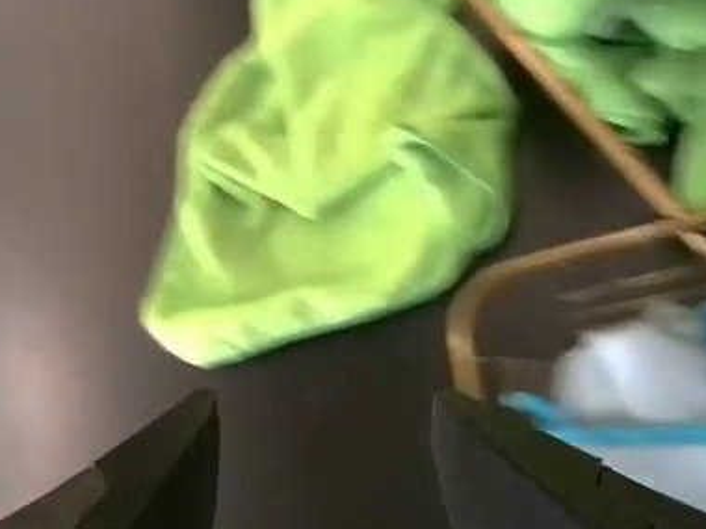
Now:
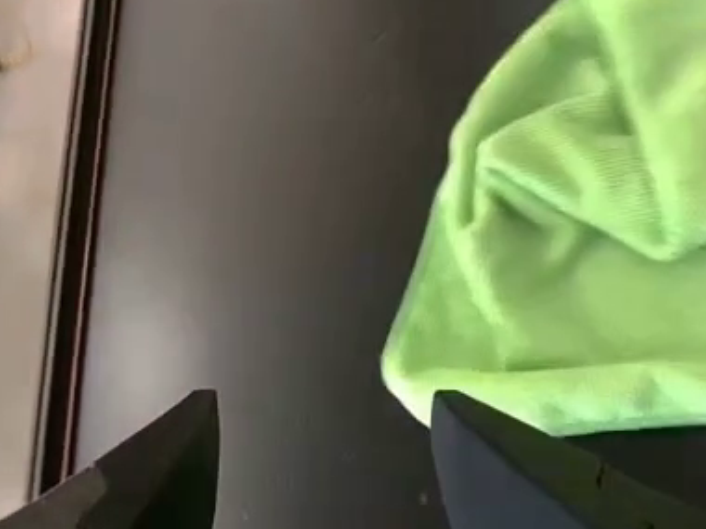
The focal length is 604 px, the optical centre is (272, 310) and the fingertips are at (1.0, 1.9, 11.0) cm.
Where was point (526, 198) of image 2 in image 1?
[232, 184]
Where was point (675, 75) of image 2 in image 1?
[311, 94]
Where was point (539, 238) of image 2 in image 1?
[244, 212]
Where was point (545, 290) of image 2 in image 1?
[252, 249]
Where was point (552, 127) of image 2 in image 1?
[241, 132]
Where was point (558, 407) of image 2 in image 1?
[253, 327]
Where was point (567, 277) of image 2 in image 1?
[263, 238]
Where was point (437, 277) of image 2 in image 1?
[182, 247]
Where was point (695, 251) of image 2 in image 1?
[325, 211]
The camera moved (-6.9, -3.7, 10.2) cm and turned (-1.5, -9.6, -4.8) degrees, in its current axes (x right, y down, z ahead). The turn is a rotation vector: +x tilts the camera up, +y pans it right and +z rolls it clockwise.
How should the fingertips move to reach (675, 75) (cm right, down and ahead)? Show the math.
Same point in image 1: (311, 94)
Lens distortion: small
Without the rotation = (311, 94) rotated by (1.5, 9.6, 4.8) degrees = (435, 78)
Disparity in x = 435 - 675 = -240 px
Pixels from centre = 435 - 272 = 163 px
Depth = (focal length * move right - pixels from centre * move ahead) / disparity = (604 * (-6.9) - 163 * 10.2) / (-240) = (-4167.6 - 1662.6) / (-240) = -5830.2 / (-240) = 24.3 cm
Right of the camera: about 16.4 cm
Down from the camera: about -9.6 cm
Offset = (right, down, depth) - fingertips = (16.4, -9.6, 24.3) - (1.0, 1.9, 11.0) = (15.4, -11.5, 13.3) cm
If I closed now, would that point be between the fingertips? no
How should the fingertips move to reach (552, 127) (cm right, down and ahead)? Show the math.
Same point in image 1: (241, 132)
Lens distortion: small
Without the rotation = (241, 132) rotated by (1.5, 9.6, 4.8) degrees = (359, 116)
Disparity in x = 359 - 552 = -193 px
Pixels from centre = 359 - 272 = 87 px
Depth = (focal length * move right - pixels from centre * move ahead) / disparity = (604 * (-6.9) - 87 * 10.2) / (-193) = (-4167.6 - 887.4) / (-193) = -5055 / (-193) = 26.2 cm
Right of the camera: about 12.2 cm
Down from the camera: about -8.1 cm
Offset = (right, down, depth) - fingertips = (12.2, -8.1, 26.2) - (1.0, 1.9, 11.0) = (11.2, -10.0, 15.2) cm
If I closed now, would that point be between the fingertips? no
